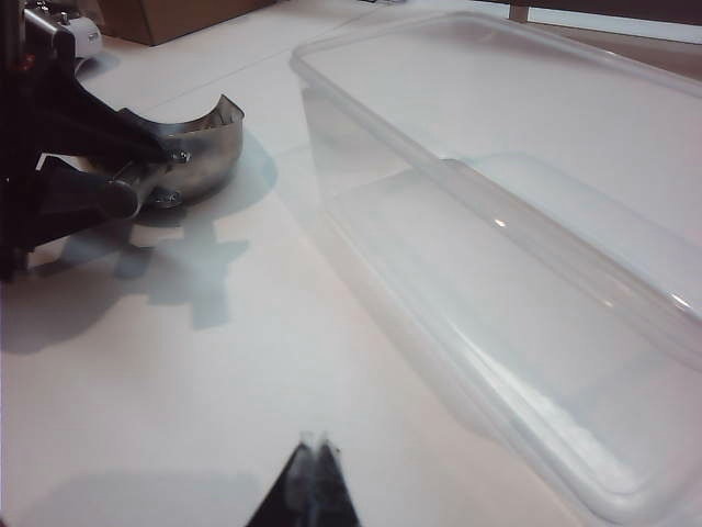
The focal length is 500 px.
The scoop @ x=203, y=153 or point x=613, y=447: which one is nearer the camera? point x=613, y=447
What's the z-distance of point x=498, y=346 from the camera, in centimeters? 25.2
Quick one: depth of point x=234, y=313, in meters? 0.284
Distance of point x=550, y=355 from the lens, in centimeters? 24.3
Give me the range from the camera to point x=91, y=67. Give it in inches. 24.1
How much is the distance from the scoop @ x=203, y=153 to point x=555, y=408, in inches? 10.3
